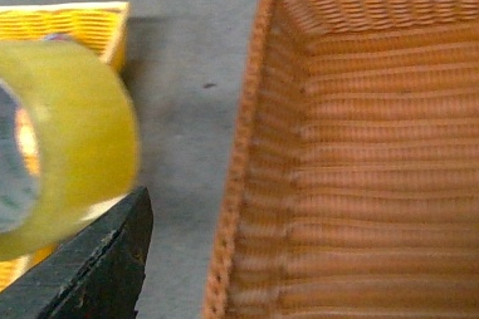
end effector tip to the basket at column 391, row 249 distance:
28.9 cm.
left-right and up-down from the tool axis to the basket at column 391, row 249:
Right by 5.3 cm / down by 21.7 cm.
